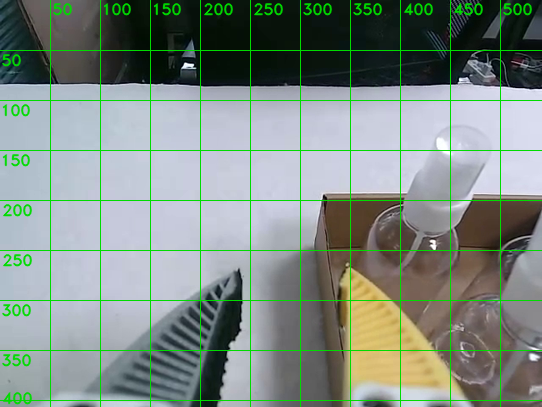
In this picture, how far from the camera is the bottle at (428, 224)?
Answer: 16.3 centimeters.
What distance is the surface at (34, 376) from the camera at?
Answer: About 22.4 centimeters from the camera.
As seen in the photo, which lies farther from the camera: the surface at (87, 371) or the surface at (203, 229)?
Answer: the surface at (203, 229)
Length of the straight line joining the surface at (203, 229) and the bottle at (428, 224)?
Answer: Somewhere around 18.5 centimeters.
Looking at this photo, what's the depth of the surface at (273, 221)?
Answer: It's roughly 30.9 centimeters from the lens.
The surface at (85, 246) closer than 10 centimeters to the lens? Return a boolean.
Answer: false
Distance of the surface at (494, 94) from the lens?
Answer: It's roughly 44.8 centimeters from the lens.
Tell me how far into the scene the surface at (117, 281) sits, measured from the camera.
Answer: Roughly 26.9 centimeters from the viewpoint.
